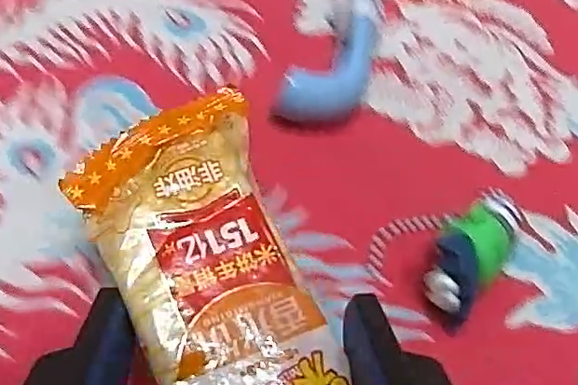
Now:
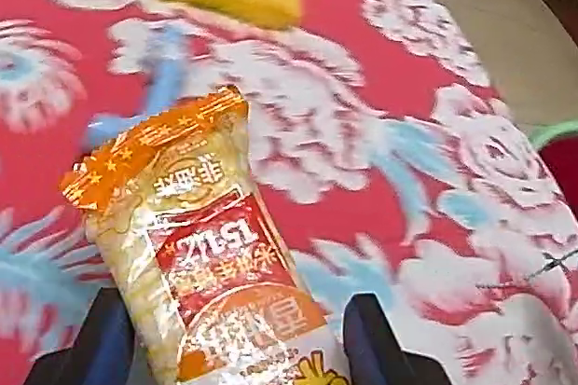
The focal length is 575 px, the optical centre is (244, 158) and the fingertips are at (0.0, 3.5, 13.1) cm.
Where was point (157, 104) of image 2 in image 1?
[348, 64]
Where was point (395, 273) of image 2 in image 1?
out of view
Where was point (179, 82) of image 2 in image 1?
[373, 43]
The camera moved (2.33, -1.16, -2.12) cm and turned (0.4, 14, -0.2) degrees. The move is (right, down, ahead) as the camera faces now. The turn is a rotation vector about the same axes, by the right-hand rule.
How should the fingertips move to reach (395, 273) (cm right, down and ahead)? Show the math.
Same point in image 1: out of view, so can't triangulate
Depth ≈ 23.3 cm
Right of the camera ≈ 6.4 cm
Down from the camera ≈ 4.9 cm
Offset = (right, down, depth) - fingertips = (6.4, 4.9, 23.3) - (0.0, 3.5, 13.1) = (6.4, 1.4, 10.2) cm
Would closing now pinch that exact spot? no
